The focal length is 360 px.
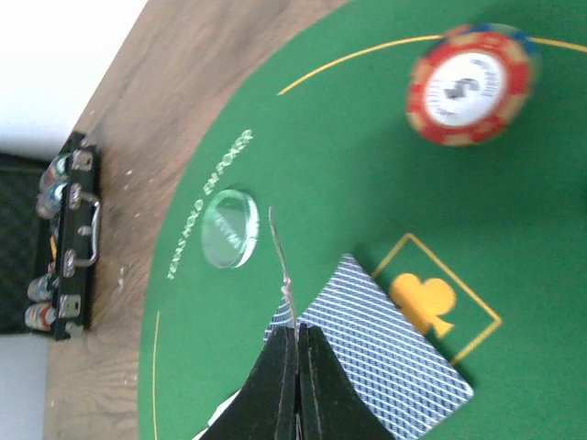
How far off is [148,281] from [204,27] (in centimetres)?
26.9

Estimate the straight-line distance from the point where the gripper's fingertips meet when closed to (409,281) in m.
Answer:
0.10

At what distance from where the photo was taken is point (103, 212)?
1.690 feet

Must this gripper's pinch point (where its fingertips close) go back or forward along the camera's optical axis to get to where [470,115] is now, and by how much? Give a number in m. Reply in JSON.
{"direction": "forward", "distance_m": 0.027}

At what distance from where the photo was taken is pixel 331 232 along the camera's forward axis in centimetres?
21.1

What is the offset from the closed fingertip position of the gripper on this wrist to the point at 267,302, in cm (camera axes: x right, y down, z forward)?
(-1.8, 2.2, 14.7)

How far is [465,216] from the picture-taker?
0.16 m

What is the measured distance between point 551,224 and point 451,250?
0.129 ft

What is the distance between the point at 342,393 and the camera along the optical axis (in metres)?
0.06

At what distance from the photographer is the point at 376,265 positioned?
7.37 inches

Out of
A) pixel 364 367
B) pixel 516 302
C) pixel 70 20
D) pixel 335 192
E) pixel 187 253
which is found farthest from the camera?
pixel 70 20

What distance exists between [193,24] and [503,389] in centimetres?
41.4

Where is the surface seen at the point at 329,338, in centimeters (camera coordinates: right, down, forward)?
(2.1, 6.6, 19.7)

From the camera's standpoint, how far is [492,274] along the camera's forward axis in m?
0.15

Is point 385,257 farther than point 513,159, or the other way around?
point 385,257

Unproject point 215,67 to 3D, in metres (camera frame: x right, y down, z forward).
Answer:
(-0.072, -0.144, 0.337)

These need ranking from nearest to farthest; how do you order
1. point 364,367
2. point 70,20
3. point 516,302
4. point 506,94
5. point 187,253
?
point 506,94, point 516,302, point 364,367, point 187,253, point 70,20

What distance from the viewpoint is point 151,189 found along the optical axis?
40.3 centimetres

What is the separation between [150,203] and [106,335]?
18.8 cm

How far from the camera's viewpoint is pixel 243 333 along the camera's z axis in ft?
0.84

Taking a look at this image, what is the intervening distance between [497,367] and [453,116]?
0.10 meters

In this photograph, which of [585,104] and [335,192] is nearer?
[585,104]

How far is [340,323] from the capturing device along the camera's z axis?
19.3 cm

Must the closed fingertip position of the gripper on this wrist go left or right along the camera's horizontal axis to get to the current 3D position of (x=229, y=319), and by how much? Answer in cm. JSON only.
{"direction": "left", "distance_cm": 4.8}

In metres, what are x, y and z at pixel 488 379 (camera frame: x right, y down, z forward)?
(0.080, 0.065, 0.144)

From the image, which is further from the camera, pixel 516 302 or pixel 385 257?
pixel 385 257

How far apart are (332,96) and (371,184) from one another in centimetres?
6.6
